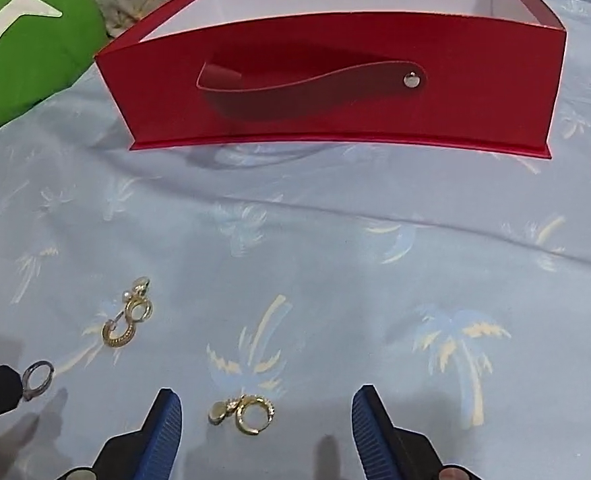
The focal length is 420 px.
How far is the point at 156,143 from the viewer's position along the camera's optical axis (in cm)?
33.1

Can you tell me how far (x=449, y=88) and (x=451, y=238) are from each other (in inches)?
4.05

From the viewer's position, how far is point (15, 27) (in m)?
0.498

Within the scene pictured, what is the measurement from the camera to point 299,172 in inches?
10.46

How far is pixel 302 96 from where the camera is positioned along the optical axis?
239 millimetres

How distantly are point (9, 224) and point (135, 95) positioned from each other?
0.502 ft

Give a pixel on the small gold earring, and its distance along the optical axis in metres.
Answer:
(243, 411), 0.155 metres

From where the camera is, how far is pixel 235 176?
0.273m

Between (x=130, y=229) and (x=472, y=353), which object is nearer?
(x=472, y=353)

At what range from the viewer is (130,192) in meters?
0.281

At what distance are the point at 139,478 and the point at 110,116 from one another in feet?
1.366

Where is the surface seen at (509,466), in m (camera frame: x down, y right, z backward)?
(0.078, 0.080, -0.121)

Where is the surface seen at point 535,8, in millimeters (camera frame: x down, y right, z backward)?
(-179, 179, -239)

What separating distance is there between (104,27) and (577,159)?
0.723 m

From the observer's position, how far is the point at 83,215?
10.84 inches

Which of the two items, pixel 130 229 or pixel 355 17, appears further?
pixel 130 229

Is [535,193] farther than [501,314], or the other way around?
[535,193]

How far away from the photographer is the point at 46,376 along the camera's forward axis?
179mm

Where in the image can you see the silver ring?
[37,378]
